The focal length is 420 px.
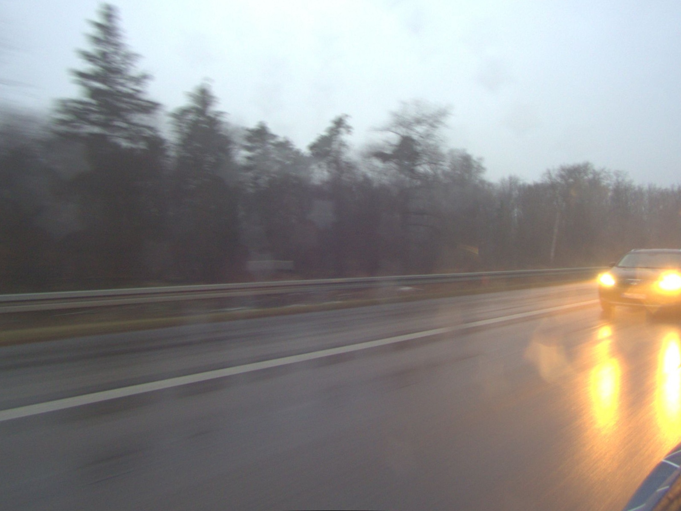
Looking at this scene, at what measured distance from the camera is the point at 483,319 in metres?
9.66

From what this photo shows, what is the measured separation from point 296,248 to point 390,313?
31342 millimetres

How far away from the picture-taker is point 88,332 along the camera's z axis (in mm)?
7796

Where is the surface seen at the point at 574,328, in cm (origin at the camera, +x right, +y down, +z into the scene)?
(466, 140, 846)

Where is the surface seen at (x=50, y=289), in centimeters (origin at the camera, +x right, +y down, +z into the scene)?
(-536, 61, 774)

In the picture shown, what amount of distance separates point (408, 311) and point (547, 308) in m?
4.07

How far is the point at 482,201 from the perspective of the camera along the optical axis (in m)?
54.1

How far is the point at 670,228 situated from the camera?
1029cm

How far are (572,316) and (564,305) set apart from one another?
2.59 m

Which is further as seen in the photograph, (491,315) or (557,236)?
(557,236)

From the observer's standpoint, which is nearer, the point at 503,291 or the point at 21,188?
the point at 503,291

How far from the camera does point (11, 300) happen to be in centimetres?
741

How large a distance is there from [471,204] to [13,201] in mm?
46205

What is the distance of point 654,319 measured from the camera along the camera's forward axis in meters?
10.3

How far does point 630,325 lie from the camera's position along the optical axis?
886 centimetres

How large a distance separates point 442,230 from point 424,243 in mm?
4115

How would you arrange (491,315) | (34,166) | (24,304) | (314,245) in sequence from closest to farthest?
(24,304) < (491,315) < (34,166) < (314,245)

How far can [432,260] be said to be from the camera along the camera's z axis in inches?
1599

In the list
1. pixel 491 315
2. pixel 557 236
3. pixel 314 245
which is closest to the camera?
pixel 491 315

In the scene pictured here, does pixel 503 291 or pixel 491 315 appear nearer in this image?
pixel 491 315

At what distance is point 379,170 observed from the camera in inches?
1559

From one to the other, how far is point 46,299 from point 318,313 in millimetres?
5804

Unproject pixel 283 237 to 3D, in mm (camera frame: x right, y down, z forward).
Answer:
(-5946, -1797, 43901)
